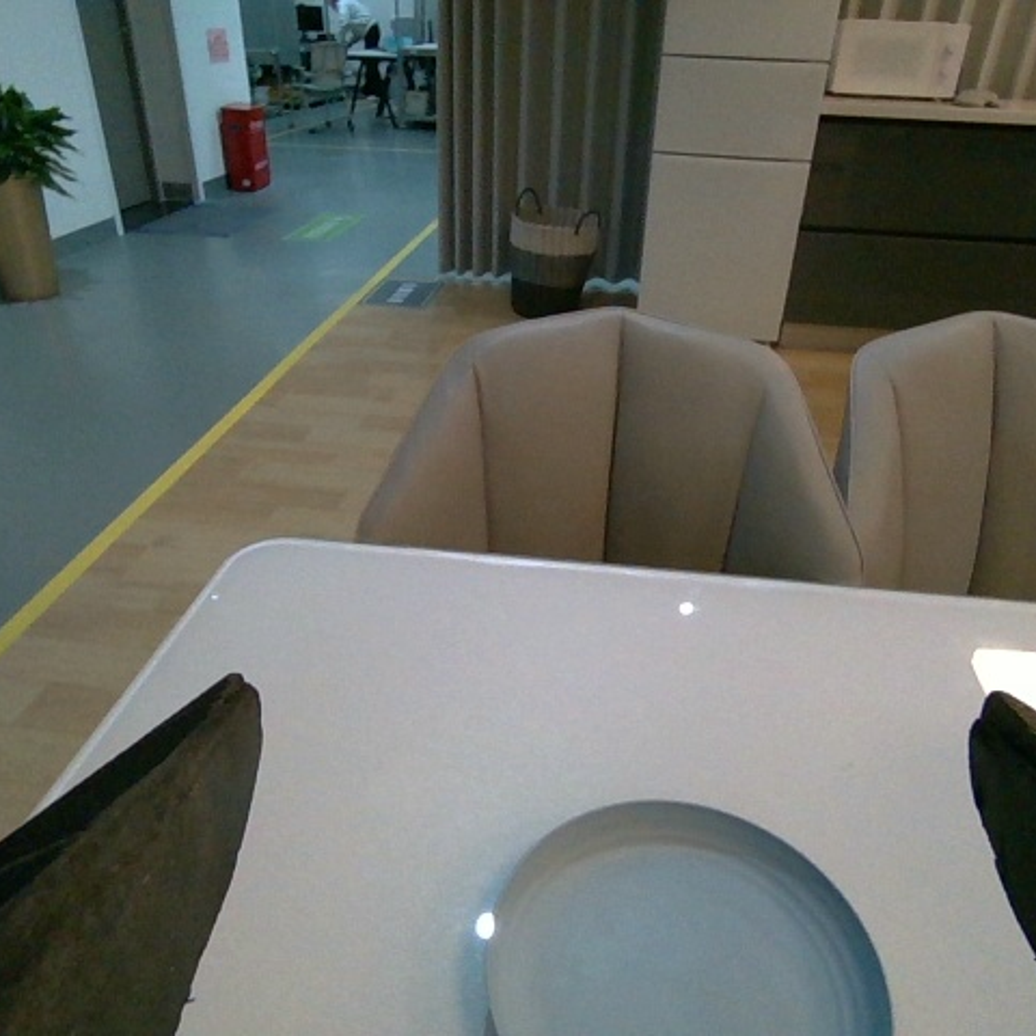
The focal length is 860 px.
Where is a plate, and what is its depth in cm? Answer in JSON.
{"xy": [691, 927], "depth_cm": 46.0}
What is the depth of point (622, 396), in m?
0.855
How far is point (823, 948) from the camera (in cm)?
45.1
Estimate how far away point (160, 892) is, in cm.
7.8
